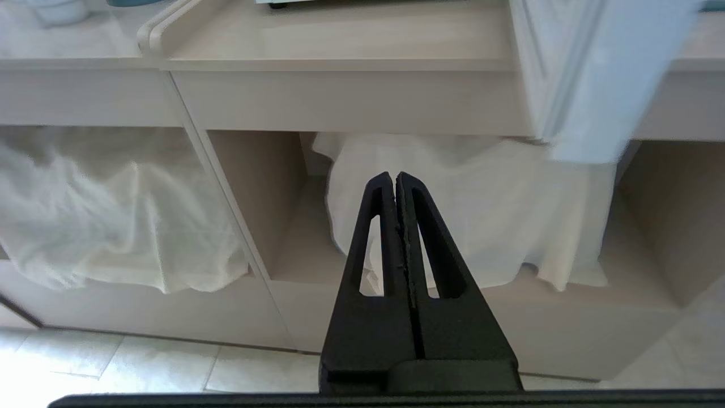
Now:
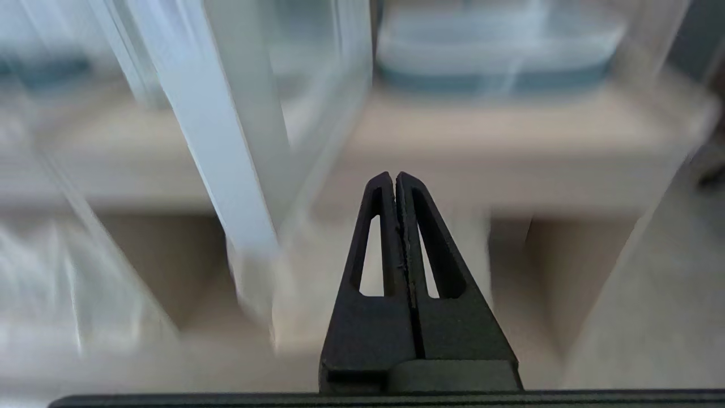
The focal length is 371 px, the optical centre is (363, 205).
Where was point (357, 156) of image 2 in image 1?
hidden
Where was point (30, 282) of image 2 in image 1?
[104, 224]
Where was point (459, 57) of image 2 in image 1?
out of view
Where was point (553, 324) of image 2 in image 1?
[664, 271]
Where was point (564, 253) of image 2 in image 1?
[695, 196]
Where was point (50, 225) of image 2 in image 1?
[128, 159]
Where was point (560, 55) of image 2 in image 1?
out of view
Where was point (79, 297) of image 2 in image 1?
[161, 241]
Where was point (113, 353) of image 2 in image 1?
[190, 299]
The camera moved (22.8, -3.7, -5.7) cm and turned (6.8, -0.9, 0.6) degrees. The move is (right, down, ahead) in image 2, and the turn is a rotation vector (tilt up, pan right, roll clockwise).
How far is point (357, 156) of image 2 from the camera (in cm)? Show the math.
Match in image 1: hidden, so can't triangulate
Depth: about 45.4 cm
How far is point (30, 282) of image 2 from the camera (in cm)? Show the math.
Match in image 1: (104, 224)
Lens distortion: small
Without the rotation = (104, 224) rotated by (-6.8, 0.9, -0.6) degrees = (110, 271)
Disparity in x = 110 - 30 = 80 px
Pixels from centre = 110 - 363 = -253 px
Depth = (focal length * move right - pixels from centre * move ahead) / disparity = (371 * 22.8 - (-253) * (-5.7)) / 80 = (8458.8 - 1442.1) / 80 = 7016.7 / 80 = 87.7 cm
